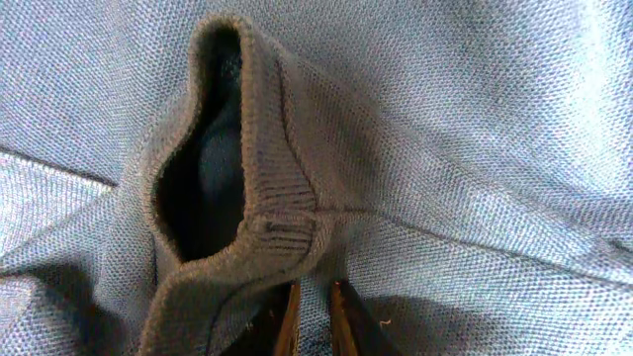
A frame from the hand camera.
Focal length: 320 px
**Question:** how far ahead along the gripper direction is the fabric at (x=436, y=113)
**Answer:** 1.7 cm

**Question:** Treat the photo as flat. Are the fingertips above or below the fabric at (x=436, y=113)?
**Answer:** below

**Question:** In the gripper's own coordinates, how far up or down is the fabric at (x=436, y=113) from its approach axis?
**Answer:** up: 4.9 cm

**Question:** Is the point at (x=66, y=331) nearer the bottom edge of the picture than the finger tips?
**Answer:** yes

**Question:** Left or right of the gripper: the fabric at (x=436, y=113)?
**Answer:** right

